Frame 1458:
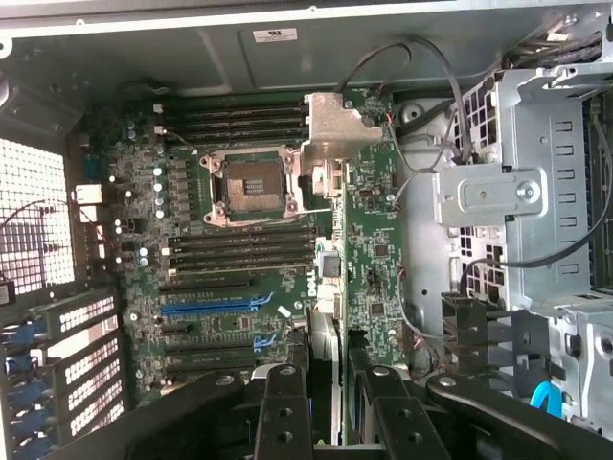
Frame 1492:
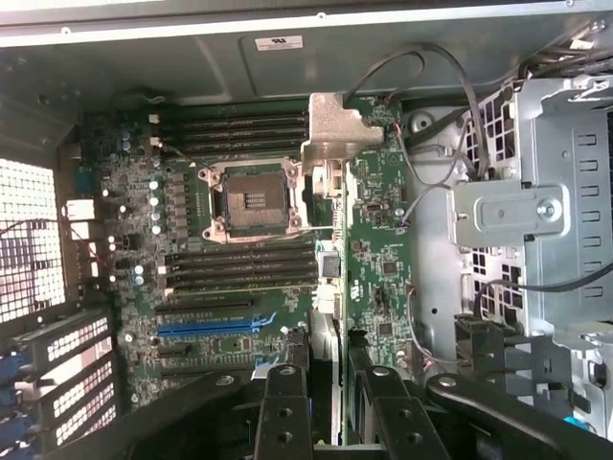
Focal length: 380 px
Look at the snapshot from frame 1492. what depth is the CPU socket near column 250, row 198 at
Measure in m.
Approximately 0.351 m

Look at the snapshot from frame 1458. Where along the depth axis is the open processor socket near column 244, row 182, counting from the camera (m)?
Approximately 0.371 m

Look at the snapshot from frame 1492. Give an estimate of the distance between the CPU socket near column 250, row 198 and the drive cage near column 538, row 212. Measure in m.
Approximately 0.236 m

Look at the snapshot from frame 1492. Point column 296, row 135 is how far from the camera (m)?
Approximately 0.348 m

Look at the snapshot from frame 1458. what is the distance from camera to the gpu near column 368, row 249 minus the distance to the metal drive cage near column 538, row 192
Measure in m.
Approximately 0.079 m

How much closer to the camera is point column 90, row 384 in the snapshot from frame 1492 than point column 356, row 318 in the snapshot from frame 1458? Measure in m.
0.070 m

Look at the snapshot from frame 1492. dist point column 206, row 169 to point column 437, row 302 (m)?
Approximately 0.259 m

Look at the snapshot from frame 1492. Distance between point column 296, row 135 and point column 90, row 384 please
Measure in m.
Approximately 0.277 m

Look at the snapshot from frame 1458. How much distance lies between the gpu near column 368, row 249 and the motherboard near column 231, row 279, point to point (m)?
Approximately 0.139 m

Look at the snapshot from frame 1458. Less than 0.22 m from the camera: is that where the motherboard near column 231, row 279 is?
No

